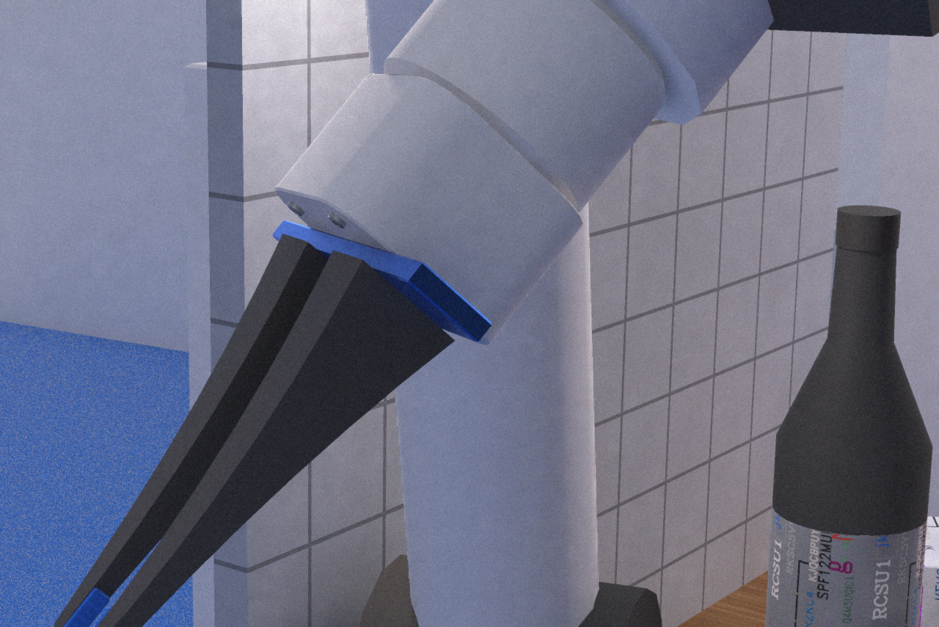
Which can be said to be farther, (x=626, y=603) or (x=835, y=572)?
(x=835, y=572)

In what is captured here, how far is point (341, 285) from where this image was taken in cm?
45.8

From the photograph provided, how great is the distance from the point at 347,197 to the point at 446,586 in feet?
1.22

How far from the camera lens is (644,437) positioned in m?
1.11

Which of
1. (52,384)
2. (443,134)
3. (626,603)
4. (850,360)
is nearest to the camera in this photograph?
(443,134)

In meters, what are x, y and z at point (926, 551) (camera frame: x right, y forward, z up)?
(0.259, 1.067, -0.134)

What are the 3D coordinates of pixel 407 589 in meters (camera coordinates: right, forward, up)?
(-0.028, 0.847, -0.124)

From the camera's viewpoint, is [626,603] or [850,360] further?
[850,360]

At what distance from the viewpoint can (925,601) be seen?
104.8cm

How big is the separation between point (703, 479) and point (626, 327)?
0.15 m

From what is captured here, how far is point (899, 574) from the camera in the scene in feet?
3.00

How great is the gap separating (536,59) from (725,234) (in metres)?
0.70

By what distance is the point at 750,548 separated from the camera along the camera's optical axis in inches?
49.19

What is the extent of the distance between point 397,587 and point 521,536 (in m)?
0.09

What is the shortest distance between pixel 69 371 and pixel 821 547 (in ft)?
14.56

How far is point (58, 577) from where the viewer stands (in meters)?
3.66

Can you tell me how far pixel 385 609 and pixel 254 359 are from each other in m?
0.37

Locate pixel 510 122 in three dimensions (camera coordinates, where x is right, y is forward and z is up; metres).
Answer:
(0.010, 0.465, 0.047)

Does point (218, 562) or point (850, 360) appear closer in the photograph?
point (218, 562)

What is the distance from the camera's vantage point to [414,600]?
2.722 ft

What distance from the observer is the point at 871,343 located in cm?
90.4

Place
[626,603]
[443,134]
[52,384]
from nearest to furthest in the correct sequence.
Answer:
[443,134] → [626,603] → [52,384]

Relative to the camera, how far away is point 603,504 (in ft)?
3.54
